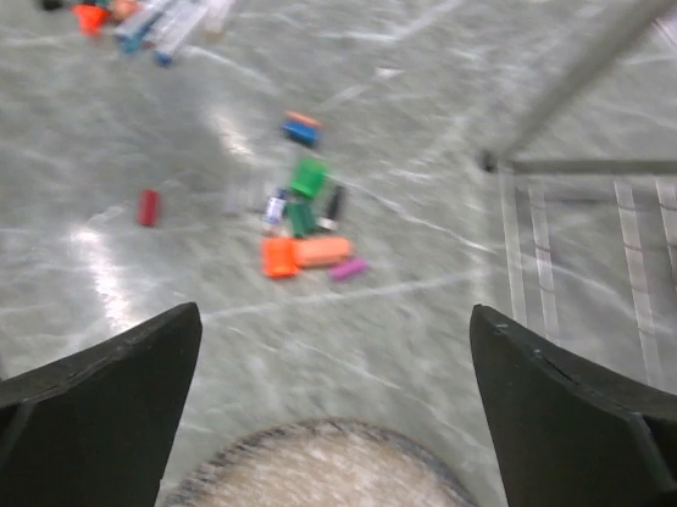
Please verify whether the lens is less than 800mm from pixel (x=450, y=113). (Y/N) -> Y
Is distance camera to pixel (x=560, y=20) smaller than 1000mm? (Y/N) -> Y
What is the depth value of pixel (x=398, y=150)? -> Approximately 452mm
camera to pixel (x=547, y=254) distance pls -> Approximately 438mm
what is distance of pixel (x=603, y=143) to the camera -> Approximately 471mm
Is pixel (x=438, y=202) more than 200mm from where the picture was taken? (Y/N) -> Y
